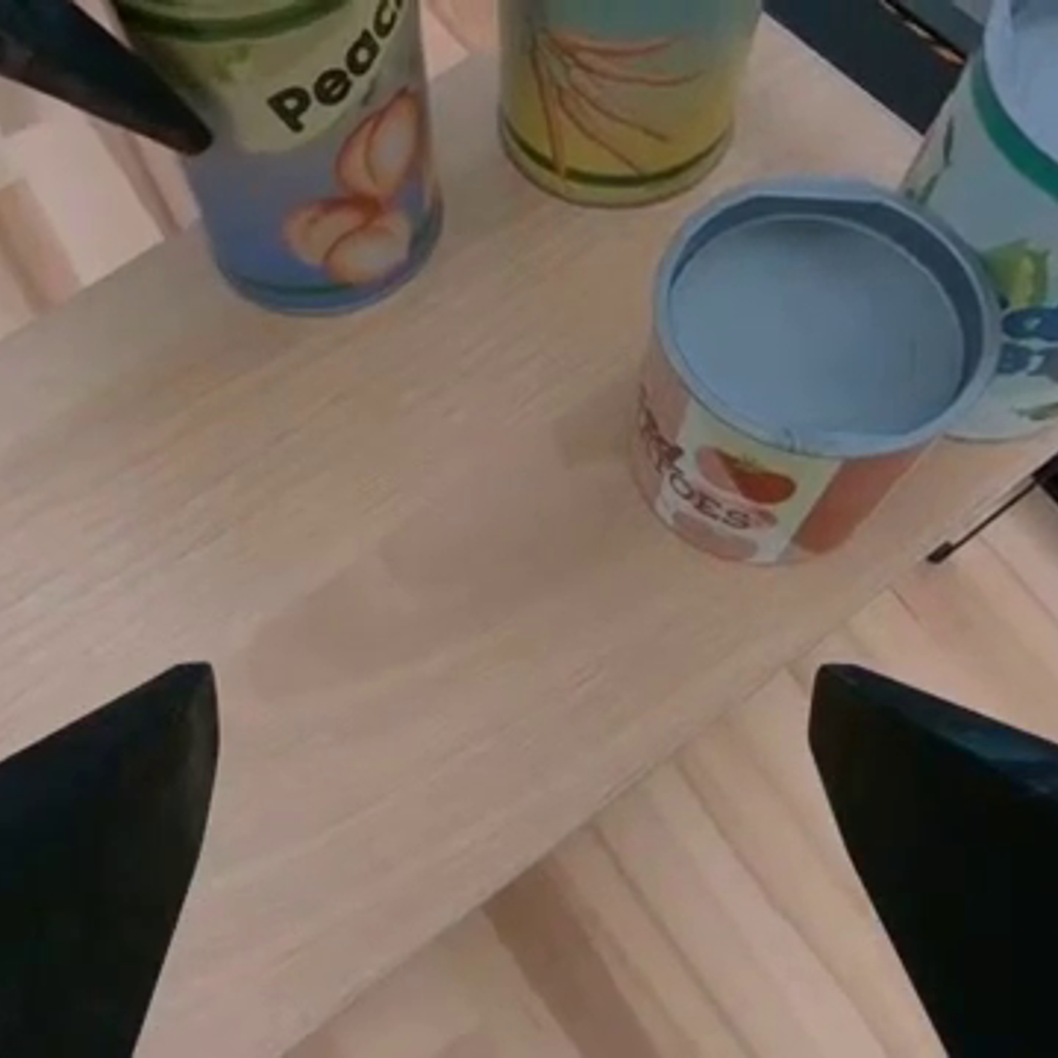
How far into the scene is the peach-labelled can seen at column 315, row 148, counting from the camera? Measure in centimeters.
I'd estimate 20.9 centimeters.
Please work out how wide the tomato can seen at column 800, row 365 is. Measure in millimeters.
Looks like 61 millimeters.
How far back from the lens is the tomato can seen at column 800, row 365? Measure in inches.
About 7.5 inches from the camera.
